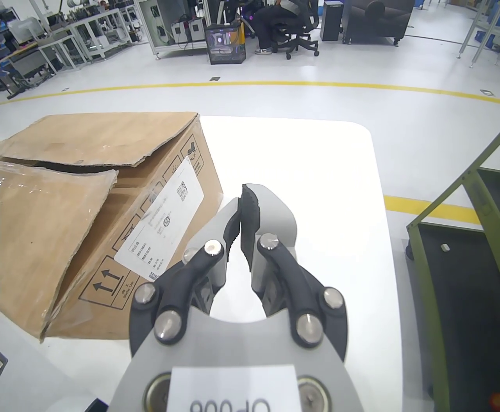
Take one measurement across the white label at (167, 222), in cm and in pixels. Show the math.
True span ≈ 12.5 cm
Endpoints: (133, 271), (198, 181)
Apparent span = √((198 - 133)² + (271 - 181)²) = 111 px
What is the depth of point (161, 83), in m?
2.356
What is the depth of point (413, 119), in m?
1.369
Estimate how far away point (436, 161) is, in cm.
110.2
